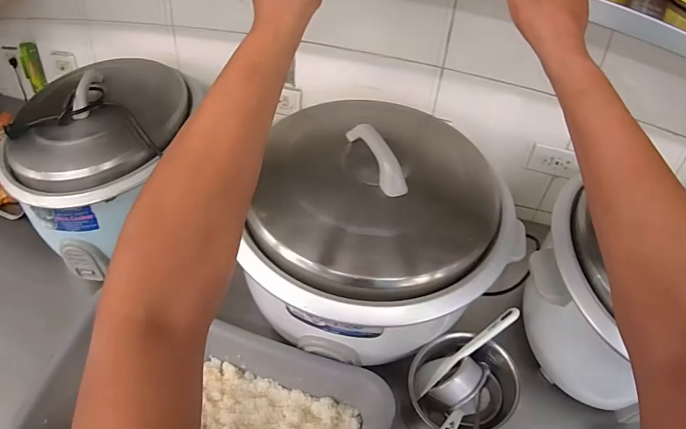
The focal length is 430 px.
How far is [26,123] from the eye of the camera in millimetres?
606

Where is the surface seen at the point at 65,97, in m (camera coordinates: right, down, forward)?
(-0.488, -0.192, 0.615)

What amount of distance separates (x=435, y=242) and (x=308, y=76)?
47.8 centimetres

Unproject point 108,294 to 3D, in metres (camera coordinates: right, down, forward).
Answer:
(-0.144, 0.053, 0.233)

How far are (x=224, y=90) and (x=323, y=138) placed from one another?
1.222 ft

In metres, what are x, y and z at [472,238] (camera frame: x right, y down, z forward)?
(0.194, 0.038, 0.621)

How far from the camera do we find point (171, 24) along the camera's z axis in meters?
0.854

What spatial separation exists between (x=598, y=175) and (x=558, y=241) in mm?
364

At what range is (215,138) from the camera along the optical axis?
0.272 meters

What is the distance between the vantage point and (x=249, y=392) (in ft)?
2.109

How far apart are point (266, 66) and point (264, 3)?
0.056 metres

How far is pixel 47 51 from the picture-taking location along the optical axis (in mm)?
993

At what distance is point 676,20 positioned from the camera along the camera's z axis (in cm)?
44.1

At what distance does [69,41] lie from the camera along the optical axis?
962 mm

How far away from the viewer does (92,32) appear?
0.926 meters

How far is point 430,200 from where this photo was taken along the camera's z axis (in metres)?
0.605
